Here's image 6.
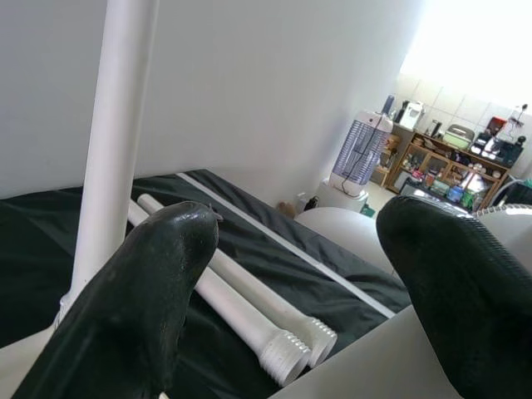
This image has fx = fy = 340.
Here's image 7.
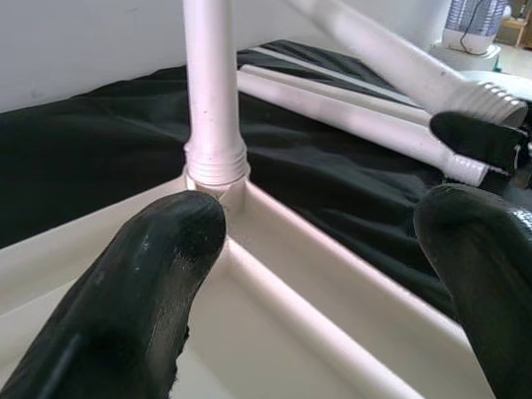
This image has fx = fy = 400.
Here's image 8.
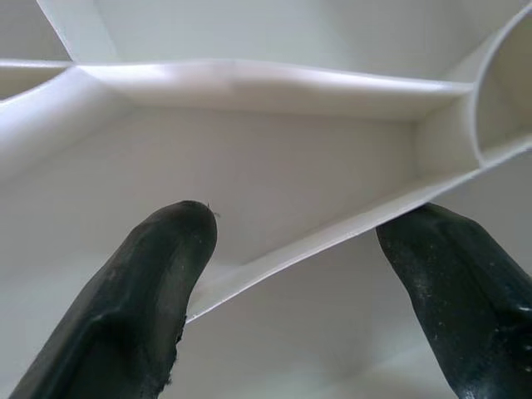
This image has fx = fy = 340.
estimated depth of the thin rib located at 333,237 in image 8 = 9.3 cm
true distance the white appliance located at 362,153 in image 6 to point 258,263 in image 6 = 100.5 cm
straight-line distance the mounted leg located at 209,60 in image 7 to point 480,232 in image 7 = 24.7 cm
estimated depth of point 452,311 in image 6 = 6.6 cm
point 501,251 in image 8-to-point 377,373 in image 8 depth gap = 3.9 cm
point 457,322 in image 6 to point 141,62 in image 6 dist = 22.6 cm
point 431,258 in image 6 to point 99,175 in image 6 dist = 22.6 cm
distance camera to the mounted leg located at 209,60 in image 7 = 28.2 cm
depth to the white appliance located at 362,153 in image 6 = 144.8 cm
